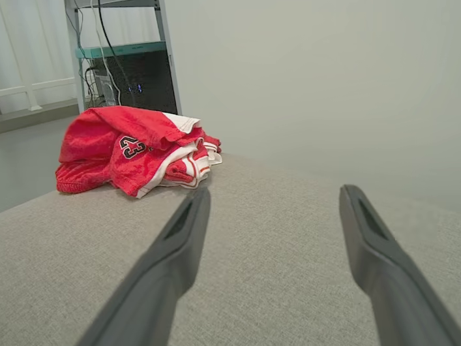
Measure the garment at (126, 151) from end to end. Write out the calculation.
Real size: about 23.9 cm
Opposite edges: (61, 147), (221, 158)
Size in the image = sqrt((221 - 61)^2 + (158 - 147)^2) = 160 px
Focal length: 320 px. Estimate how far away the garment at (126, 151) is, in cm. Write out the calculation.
Distance from the camera = focal length * real size / size in the image = 320 * 23.9 / 160 = 47.8 cm
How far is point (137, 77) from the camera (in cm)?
173.7
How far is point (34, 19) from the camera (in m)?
1.84
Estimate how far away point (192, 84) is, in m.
1.02
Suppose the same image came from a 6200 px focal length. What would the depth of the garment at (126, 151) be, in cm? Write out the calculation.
Distance from the camera = focal length * real size / size in the image = 6200 * 23.9 / 160 = 926.1 cm
